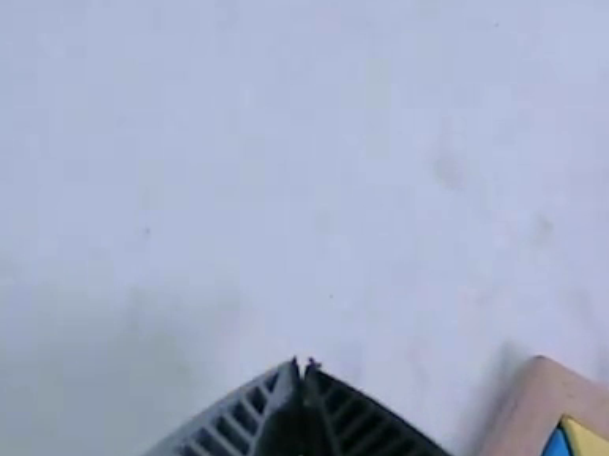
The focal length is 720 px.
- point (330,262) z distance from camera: 16.7 cm.
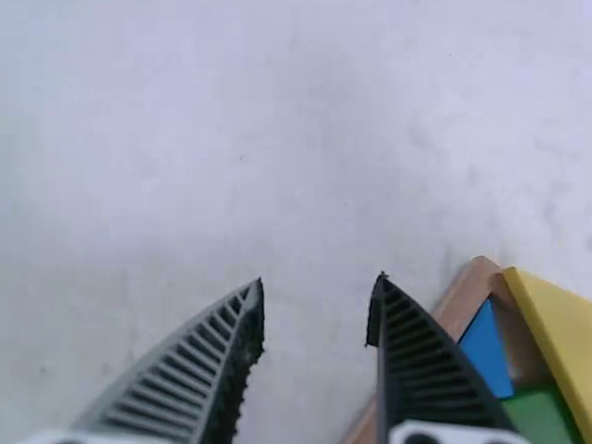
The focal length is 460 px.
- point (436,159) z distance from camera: 17.4 cm.
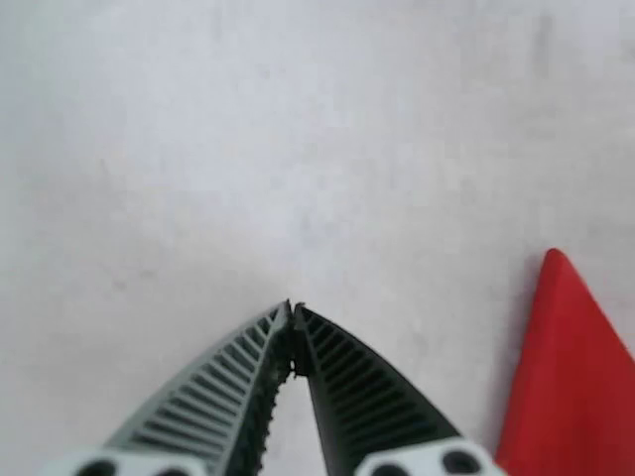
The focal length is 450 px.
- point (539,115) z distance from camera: 11.4 cm.
